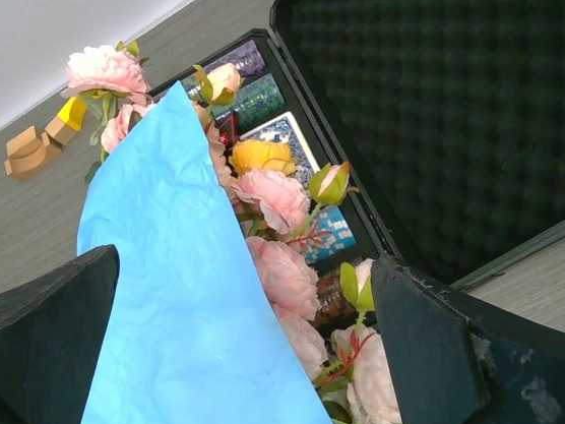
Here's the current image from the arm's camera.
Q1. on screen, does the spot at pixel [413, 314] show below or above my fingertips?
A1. Below.

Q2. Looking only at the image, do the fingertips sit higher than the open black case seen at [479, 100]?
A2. No.

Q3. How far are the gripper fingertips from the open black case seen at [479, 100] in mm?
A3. 240 mm.

